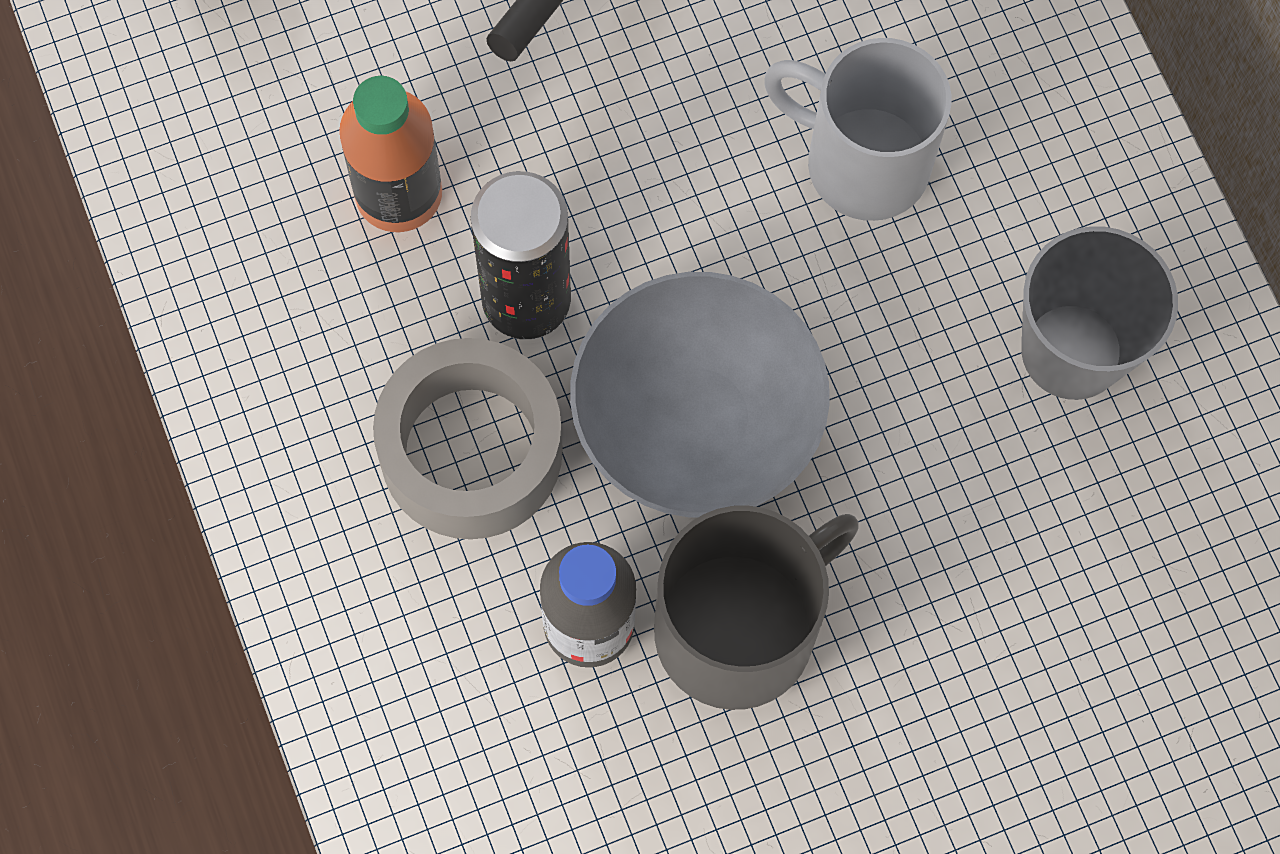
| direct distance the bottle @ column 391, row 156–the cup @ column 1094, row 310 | 0.4 m. |
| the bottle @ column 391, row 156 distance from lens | 1.4 m. |
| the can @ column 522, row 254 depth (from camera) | 1.3 m. |
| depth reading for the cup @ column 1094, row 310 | 1.5 m. |
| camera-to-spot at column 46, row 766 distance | 2.1 m. |
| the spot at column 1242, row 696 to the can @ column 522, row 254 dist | 0.5 m. |
